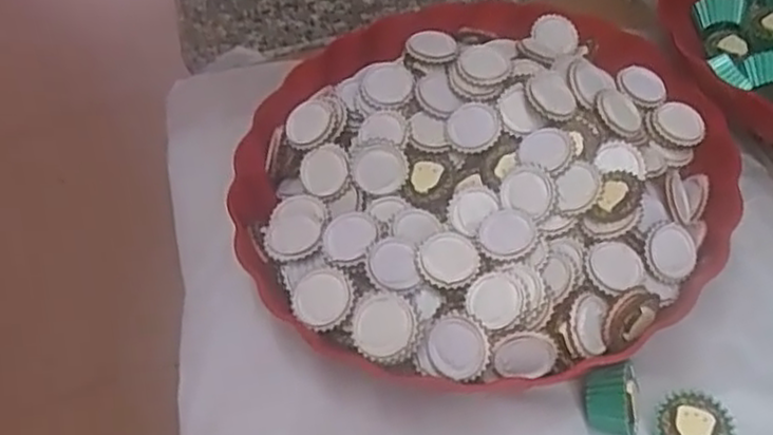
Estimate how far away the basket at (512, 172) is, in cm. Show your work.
Opposite edges: (227, 195), (742, 195)
Actual size ≈ 26.2 cm
Apparent size = 742 − 227 = 515 px
Focal length ≈ 760 px
Depth = focal length × actual size / apparent size = 760 × 26.2 / 515 = 38.7 cm
